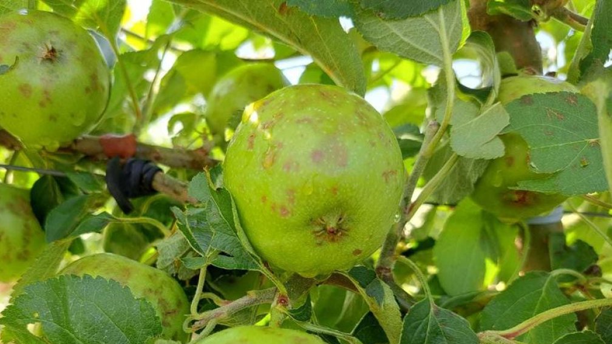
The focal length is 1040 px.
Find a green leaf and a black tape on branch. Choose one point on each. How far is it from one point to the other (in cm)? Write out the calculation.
Green leaf: pixel (528, 307), depth ≈ 45.1 cm
Black tape on branch: pixel (130, 181), depth ≈ 50.3 cm
Difference in the image plane ≈ 18.7 cm
Depth difference = 50.3 − 45.1 = 5.2 cm
Distance = √(difference in the image plane² + depth difference²) = √(18.7² + 5.2²) = 19.4 cm
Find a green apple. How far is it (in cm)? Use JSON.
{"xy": [314, 178], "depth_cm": 35.5}
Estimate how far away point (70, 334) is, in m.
0.373
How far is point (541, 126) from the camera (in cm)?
41.0
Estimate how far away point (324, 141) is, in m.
0.358
